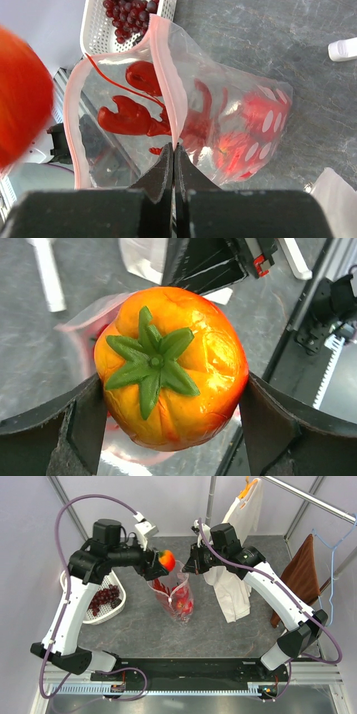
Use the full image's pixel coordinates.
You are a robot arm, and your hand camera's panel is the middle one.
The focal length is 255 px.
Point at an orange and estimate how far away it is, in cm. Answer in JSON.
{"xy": [167, 361], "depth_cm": 10.7}
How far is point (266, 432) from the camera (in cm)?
9.8
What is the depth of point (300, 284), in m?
0.632
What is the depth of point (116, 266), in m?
0.556
